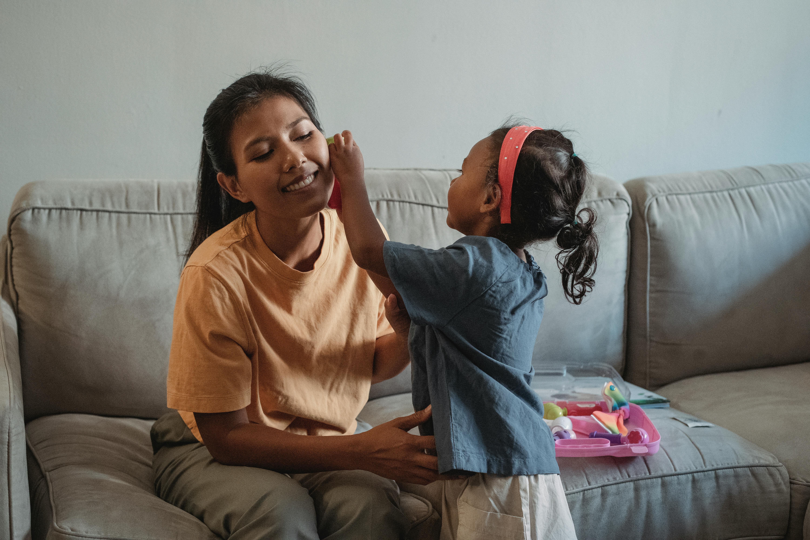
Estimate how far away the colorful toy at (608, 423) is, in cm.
140.6
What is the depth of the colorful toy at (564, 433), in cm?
133.6
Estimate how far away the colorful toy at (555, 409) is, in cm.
145.7
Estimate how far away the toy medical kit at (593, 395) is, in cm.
148.2
